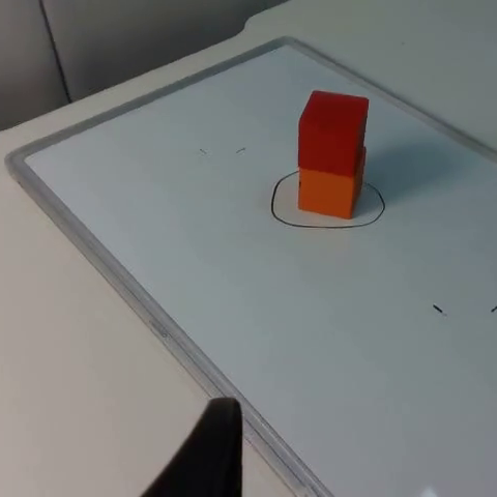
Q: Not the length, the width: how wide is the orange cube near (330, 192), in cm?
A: 6 cm
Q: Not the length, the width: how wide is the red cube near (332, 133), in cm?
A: 5 cm
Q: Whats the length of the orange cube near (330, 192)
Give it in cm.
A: 11 cm
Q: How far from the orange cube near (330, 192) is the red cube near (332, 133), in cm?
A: 6 cm
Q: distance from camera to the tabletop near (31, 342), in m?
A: 0.51 m
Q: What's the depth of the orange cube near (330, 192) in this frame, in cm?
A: 57 cm
